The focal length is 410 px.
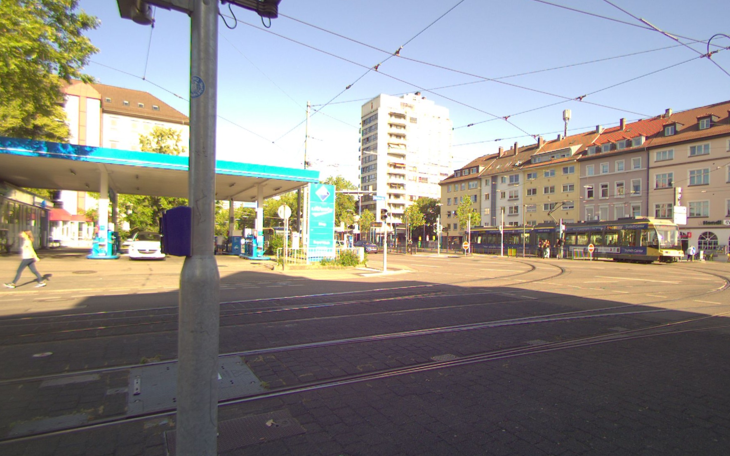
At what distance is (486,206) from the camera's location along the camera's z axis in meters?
79.1

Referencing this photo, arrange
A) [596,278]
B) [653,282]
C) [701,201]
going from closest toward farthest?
[653,282]
[596,278]
[701,201]

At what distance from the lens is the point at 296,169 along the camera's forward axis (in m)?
23.8

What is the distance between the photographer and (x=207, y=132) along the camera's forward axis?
1.75 meters

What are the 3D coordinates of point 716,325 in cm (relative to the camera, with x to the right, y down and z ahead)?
(588, 156, 659)

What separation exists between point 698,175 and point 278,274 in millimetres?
55947

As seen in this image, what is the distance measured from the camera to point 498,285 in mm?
12037

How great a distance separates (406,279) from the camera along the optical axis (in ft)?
45.1

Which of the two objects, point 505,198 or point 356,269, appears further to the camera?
point 505,198

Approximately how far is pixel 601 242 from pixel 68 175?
39.3 meters

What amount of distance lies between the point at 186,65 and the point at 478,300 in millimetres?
8020

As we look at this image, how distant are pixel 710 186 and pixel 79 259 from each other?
61771 millimetres

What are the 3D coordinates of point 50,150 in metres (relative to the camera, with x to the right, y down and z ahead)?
(-13.84, -3.28, 18.38)

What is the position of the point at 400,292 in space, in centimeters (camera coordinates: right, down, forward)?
(90, 157, 1026)

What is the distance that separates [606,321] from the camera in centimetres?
687

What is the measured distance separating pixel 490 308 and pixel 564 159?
212 ft

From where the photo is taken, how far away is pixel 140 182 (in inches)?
1100

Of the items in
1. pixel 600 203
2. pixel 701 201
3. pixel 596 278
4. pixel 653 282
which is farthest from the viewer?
pixel 600 203

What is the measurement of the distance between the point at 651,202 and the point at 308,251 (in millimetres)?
53320

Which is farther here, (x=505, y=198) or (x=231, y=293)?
(x=505, y=198)

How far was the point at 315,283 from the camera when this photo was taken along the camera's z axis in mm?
12547

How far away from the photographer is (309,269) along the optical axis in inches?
684

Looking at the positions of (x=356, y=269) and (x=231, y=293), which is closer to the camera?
(x=231, y=293)
